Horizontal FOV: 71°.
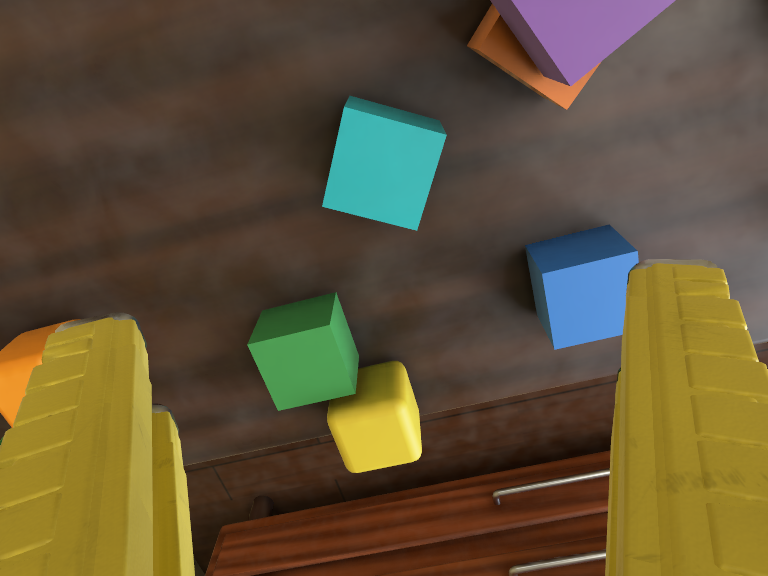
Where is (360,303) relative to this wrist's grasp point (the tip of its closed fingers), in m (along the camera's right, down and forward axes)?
(-0.016, -0.008, 0.217)

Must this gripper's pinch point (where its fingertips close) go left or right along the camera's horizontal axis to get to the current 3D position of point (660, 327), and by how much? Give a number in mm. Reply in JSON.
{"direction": "right", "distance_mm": 53}

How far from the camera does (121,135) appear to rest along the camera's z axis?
31.4cm

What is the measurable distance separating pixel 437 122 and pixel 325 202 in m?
0.078

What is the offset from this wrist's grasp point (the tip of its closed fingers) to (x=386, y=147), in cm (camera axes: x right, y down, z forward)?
(0.1, -9.0, 12.7)

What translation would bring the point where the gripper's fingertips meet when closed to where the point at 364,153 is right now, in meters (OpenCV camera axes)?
(-0.010, -0.087, 0.129)

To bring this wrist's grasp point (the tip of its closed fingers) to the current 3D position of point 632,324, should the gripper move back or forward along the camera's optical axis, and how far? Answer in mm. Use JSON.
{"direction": "back", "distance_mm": 38}

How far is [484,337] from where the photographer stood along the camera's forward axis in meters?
0.374

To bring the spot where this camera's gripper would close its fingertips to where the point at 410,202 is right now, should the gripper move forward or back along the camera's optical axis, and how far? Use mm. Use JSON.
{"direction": "forward", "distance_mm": 140}

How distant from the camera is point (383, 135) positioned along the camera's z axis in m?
0.270

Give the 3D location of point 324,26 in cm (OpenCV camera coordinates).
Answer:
(-3.2, -14.0, 28.7)

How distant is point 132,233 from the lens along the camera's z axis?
0.341 meters

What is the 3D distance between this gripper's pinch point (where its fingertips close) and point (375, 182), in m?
0.154

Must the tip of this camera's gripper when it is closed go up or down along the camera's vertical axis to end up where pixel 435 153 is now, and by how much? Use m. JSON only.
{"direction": "up", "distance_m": 0.087}

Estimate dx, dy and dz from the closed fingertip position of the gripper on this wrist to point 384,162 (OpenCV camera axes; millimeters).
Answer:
(0, -83, 131)

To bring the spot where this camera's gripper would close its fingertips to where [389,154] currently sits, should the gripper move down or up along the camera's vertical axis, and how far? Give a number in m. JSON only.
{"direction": "up", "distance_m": 0.087}

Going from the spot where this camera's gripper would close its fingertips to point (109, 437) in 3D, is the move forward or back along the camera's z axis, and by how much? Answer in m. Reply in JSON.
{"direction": "back", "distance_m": 0.051}

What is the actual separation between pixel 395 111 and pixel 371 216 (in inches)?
2.36

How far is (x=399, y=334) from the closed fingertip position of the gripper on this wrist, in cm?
22.8

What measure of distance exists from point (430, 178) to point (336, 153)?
0.165 feet
